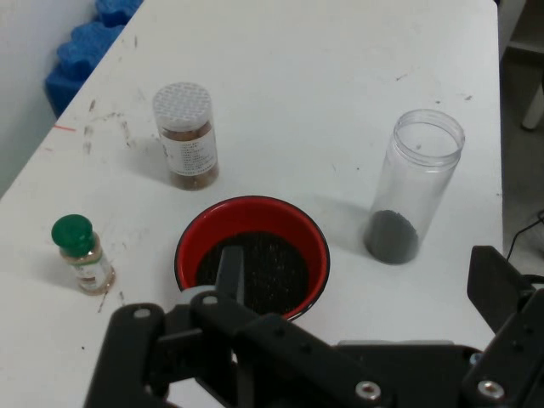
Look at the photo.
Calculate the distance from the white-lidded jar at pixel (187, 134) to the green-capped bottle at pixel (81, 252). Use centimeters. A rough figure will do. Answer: Roughly 17 cm in a straight line.
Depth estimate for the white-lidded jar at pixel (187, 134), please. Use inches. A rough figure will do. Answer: I'd say 22 in.
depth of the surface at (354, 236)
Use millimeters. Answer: The camera is 604 mm from the surface at (354, 236).
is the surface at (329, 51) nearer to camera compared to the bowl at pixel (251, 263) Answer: Nope.
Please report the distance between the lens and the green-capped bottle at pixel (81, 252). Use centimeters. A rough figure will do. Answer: It's 49 cm away.
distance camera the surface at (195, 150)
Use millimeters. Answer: 588 mm.
